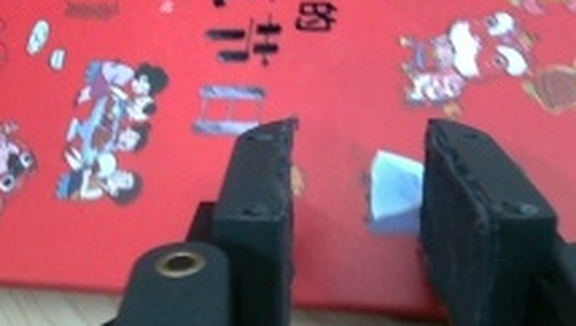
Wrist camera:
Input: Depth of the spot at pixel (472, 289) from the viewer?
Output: Approx. 2.9 inches.
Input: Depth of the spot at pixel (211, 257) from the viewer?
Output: Approx. 2.7 inches.
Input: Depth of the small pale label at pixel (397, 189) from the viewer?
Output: Approx. 4.5 inches.
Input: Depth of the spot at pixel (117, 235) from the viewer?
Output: Approx. 4.7 inches.
